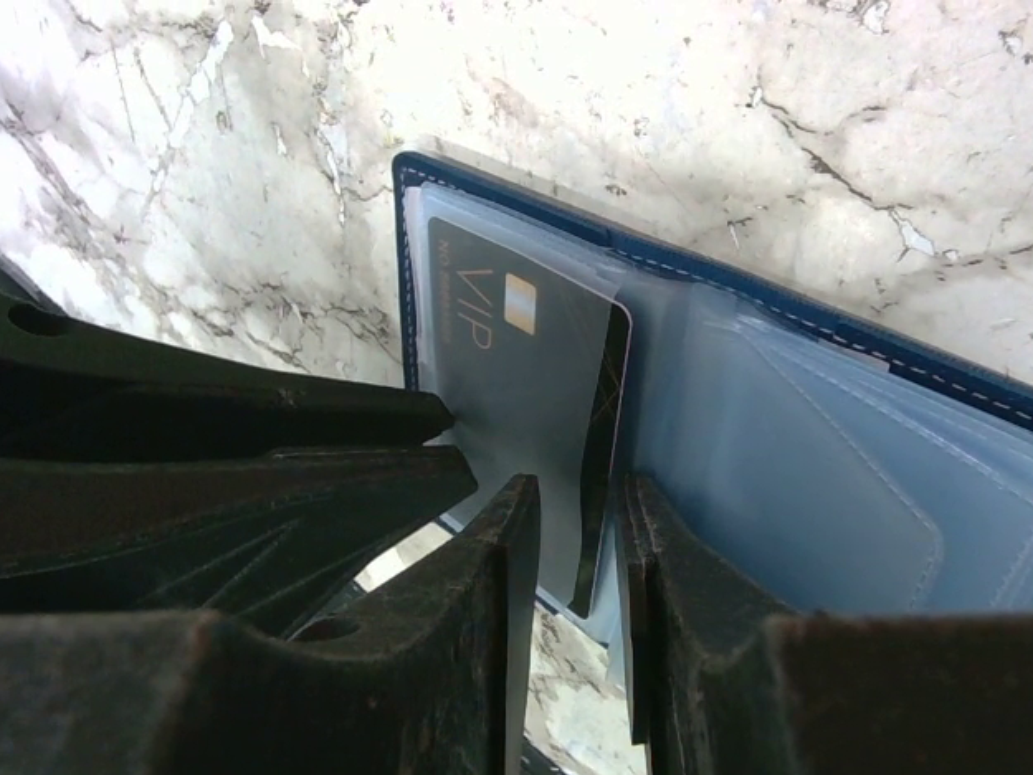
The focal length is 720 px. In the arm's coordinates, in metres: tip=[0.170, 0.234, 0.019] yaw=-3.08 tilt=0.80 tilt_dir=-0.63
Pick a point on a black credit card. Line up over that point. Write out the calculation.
Black credit card: pixel (528, 337)
Going straight down, the gripper lands at: (598, 479)
Offset right in the picture: about -0.018 m
Offset up in the picture: about 0.028 m
Picture right, in the arm's axes = (cos(yaw), sin(yaw)) = (cos(-3.08), sin(-3.08)) = (-0.998, -0.062)
Picture up, in the arm's axes = (-sin(yaw), cos(yaw)) = (0.062, -0.998)
Move = offset right * picture right + offset up * picture up = -0.018 * (-0.998, -0.062) + 0.028 * (0.062, -0.998) = (0.020, -0.027) m
New position = tip + move = (0.170, 0.234) + (0.020, -0.027) = (0.190, 0.207) m
Length of the move = sqrt(0.020^2 + (-0.027)^2) = 0.034 m
Already lined up (within 0.02 m)? 0.034 >= 0.02, so no
